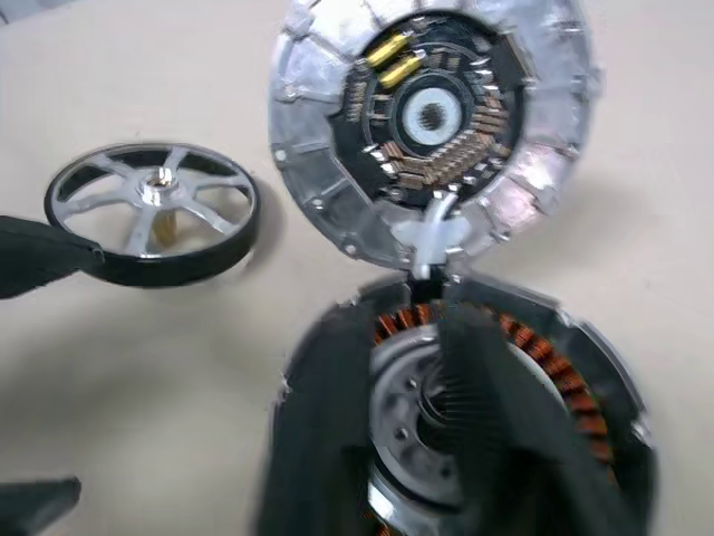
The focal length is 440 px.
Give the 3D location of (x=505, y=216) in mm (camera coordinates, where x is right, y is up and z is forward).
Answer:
(48, 16, 139)

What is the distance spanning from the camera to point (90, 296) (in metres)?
0.191

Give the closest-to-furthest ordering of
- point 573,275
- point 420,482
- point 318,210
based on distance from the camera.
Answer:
point 420,482 → point 318,210 → point 573,275

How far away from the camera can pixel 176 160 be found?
206mm

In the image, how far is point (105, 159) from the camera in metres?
0.200

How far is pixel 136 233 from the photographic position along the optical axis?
6.69 inches

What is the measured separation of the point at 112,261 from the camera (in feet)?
0.530

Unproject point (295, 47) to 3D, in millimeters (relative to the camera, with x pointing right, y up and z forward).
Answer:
(-16, 59, 117)

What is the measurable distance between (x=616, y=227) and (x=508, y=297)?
0.086 metres

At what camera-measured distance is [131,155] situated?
0.687 feet

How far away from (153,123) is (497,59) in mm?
235

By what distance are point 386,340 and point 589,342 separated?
0.057m

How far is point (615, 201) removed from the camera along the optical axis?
197 millimetres

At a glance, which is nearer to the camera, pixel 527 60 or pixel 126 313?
pixel 527 60

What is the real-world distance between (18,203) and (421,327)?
0.234m

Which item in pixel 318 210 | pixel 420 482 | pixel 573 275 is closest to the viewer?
pixel 420 482

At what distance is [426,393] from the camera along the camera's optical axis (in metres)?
0.122

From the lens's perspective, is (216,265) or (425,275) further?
(216,265)

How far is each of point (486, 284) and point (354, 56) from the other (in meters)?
0.078

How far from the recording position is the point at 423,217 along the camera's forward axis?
13.8 centimetres

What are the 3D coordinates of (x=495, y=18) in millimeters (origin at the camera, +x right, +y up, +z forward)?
(38, 67, 118)

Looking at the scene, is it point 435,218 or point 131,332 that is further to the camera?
point 131,332
